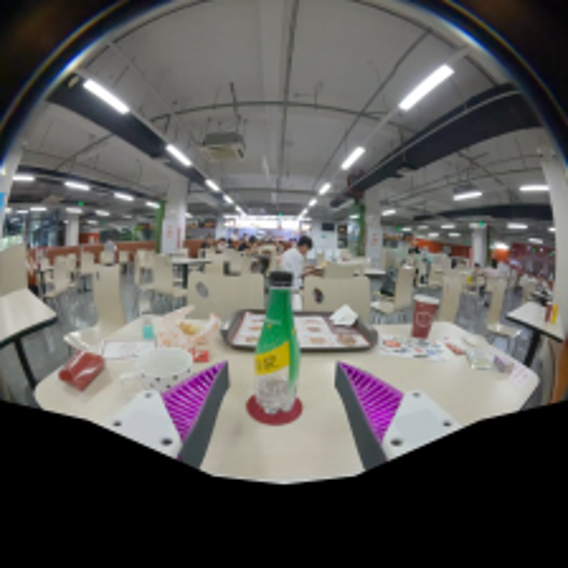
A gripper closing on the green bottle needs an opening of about 1.9 in.
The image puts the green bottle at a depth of 10.4 in.
